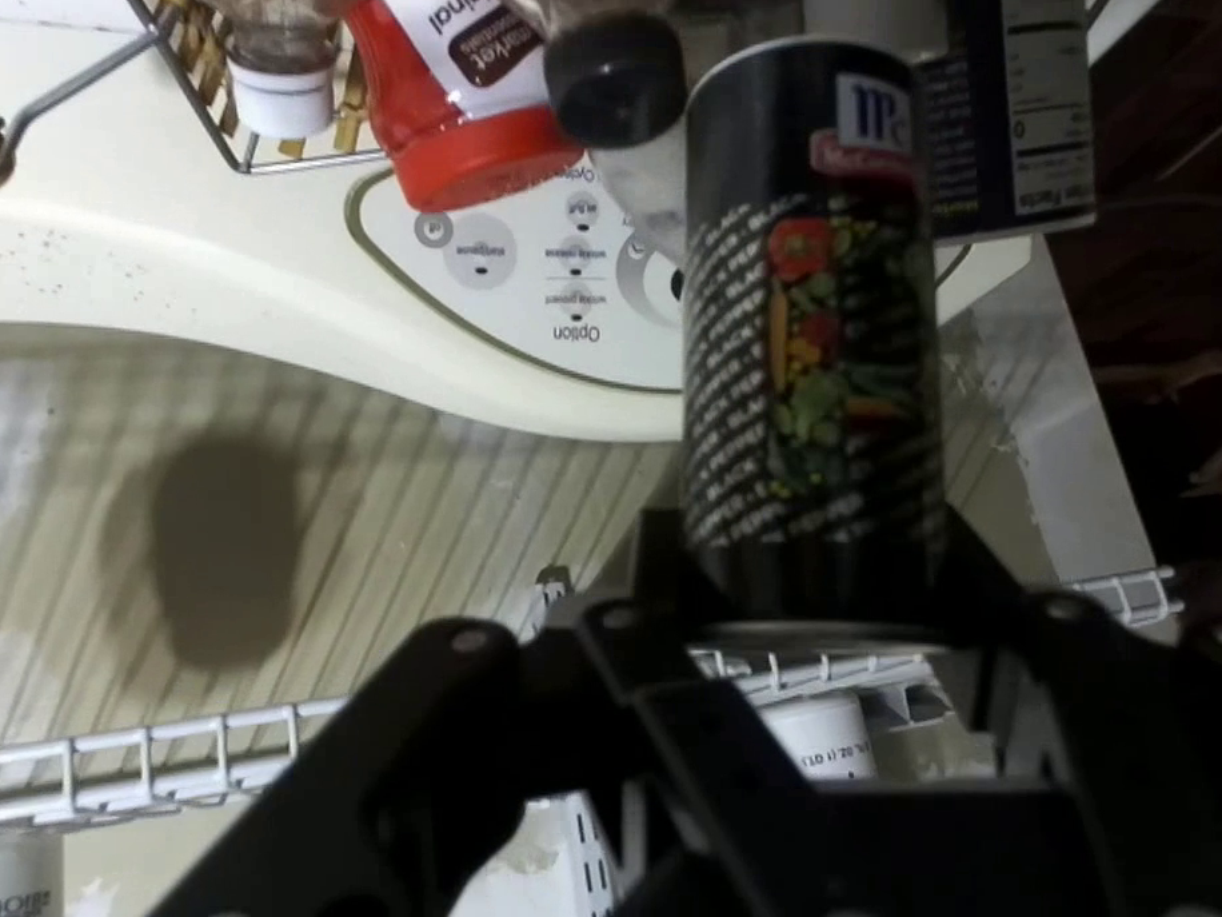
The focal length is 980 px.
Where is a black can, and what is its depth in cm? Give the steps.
Location: (811, 338)
Edges: (793, 38), (820, 645)
Apparent size = sqrt((820 - 793)^2 + (645 - 38)^2) = 608 px
Actual size ≈ 9.2 cm
Depth = focal length * actual size / apparent size = 980 * 9.2 / 608 = 14.8 cm
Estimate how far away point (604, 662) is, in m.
0.116
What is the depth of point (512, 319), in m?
0.490
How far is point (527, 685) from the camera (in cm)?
11.9
